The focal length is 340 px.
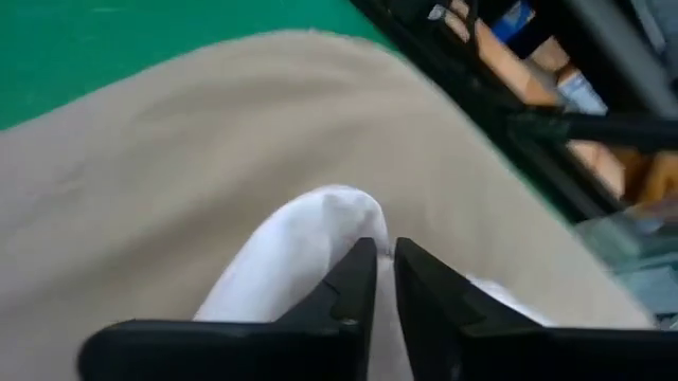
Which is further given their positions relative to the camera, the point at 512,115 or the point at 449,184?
the point at 512,115

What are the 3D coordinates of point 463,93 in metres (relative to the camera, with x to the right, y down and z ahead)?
(0.115, -0.095, 0.324)

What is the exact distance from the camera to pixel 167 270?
95 millimetres

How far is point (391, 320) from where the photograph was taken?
0.363 feet

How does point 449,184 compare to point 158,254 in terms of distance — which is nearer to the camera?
point 158,254

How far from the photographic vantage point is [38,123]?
95mm

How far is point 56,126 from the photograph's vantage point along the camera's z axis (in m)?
0.096

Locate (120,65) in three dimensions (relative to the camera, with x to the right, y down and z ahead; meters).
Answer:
(-0.124, -0.072, 0.189)

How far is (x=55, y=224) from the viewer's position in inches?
3.37

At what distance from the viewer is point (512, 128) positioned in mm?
321

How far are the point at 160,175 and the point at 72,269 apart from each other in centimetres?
3.2

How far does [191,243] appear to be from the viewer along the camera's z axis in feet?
0.327

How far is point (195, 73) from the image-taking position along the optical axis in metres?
0.116

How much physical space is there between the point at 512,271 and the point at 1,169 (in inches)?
7.33

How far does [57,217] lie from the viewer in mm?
86

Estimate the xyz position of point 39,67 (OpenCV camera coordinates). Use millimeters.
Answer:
(-151, -63, 169)

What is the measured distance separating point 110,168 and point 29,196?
0.062 feet

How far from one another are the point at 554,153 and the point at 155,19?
376 millimetres

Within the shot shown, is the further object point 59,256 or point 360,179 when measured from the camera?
point 360,179

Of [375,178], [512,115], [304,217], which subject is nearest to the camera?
[304,217]

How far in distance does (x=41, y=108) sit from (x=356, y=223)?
0.535 ft

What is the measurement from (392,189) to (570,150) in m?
0.335

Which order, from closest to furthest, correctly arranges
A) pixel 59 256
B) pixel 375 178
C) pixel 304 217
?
pixel 59 256, pixel 304 217, pixel 375 178
